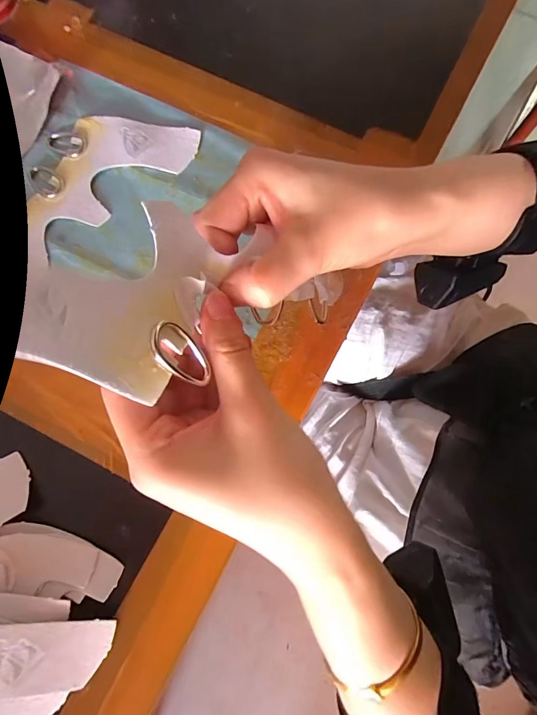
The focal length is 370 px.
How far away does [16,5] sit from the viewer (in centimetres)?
30.4

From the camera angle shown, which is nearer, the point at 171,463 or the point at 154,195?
the point at 171,463

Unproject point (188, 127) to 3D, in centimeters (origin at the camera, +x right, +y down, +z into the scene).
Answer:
(-6.1, -17.6, 28.3)

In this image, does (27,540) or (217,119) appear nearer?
(27,540)

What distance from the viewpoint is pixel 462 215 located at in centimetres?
19.0

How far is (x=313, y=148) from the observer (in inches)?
11.10

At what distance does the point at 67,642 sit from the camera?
205 mm

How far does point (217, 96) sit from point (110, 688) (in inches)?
16.10

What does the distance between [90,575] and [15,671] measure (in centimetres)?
5.5

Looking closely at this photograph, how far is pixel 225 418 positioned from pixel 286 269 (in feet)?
0.229

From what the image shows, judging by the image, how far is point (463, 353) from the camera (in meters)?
0.386

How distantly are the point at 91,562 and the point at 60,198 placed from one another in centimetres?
25.0

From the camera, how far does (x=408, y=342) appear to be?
392mm

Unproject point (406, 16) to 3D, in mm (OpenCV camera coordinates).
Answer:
(138, -341, 369)

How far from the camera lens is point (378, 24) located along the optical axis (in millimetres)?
371

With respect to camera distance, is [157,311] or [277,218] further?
[277,218]

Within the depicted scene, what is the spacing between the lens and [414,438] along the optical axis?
34.2 centimetres

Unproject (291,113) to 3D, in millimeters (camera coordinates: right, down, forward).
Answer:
(18, -192, 289)

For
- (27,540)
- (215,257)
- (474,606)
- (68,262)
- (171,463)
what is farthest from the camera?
(474,606)

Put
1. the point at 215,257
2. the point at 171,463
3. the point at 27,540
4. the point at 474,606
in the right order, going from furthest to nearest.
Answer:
the point at 474,606 → the point at 27,540 → the point at 215,257 → the point at 171,463

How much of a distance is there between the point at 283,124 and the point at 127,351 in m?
0.244

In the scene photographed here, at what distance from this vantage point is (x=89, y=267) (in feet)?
0.868

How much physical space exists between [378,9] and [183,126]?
252mm
